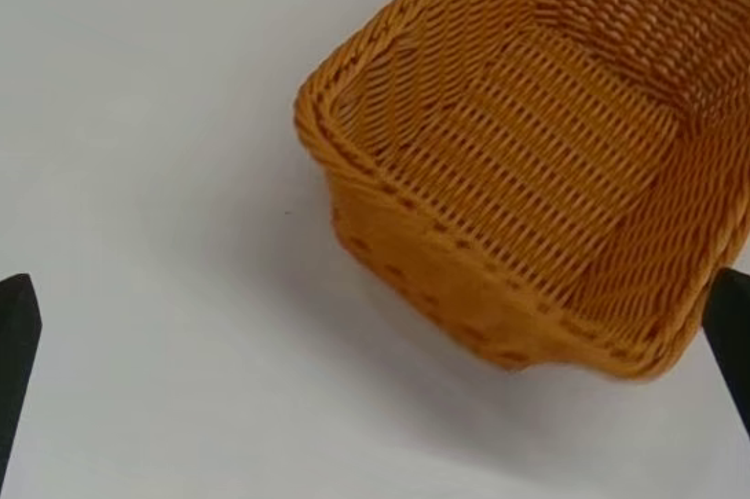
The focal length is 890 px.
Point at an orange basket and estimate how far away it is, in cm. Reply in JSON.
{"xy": [555, 117], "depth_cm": 50.8}
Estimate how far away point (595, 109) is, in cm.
52.0
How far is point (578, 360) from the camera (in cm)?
35.6
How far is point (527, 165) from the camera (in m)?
0.487
